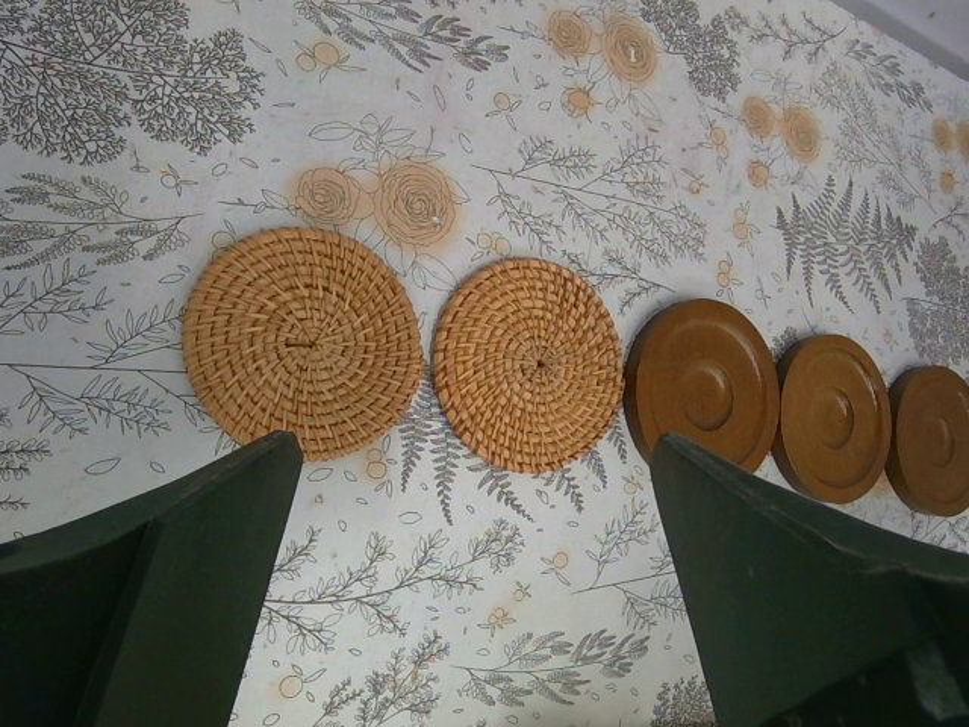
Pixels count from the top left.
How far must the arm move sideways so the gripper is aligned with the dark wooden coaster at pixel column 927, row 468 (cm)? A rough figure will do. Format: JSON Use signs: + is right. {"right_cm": 32}
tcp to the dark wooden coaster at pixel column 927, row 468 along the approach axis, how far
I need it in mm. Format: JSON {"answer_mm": 130}
